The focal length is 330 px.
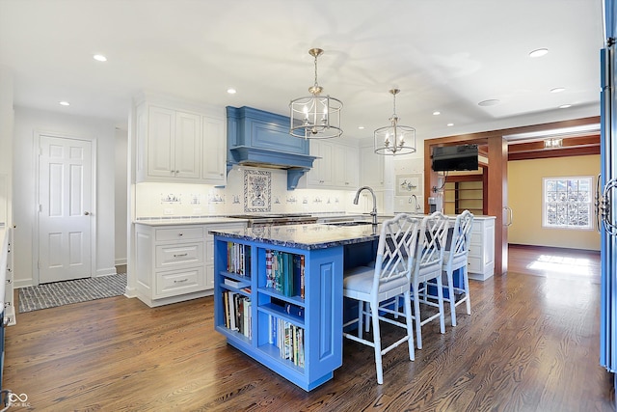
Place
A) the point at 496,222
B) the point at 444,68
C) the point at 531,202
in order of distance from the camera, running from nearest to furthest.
the point at 444,68
the point at 496,222
the point at 531,202

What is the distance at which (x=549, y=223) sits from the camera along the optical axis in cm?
793

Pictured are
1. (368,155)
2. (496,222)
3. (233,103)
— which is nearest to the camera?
(233,103)

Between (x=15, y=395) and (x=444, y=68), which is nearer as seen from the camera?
(x=15, y=395)

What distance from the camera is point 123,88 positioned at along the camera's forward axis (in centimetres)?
366

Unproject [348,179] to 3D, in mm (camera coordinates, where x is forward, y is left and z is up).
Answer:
(6496, -785, 511)

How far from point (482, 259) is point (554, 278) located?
1.17 meters

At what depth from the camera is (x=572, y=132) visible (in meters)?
4.99

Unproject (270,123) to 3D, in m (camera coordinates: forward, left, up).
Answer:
(4.74, 0.54, 1.17)

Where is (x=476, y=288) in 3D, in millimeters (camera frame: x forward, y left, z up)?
(4281, -2174, -1072)

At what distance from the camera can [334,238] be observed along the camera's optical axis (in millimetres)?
2021

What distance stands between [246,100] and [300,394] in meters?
3.40

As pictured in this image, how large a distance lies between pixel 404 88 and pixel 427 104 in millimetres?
777

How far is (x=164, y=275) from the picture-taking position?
3543 millimetres

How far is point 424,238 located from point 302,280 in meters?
0.99

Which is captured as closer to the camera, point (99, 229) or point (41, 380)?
point (41, 380)

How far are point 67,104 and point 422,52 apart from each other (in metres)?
4.31

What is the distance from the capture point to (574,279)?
4781 mm

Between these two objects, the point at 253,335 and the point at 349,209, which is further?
the point at 349,209

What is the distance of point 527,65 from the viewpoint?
3.14 meters

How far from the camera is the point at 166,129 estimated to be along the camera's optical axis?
12.8 feet

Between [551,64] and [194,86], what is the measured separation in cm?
357

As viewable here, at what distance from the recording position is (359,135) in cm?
635
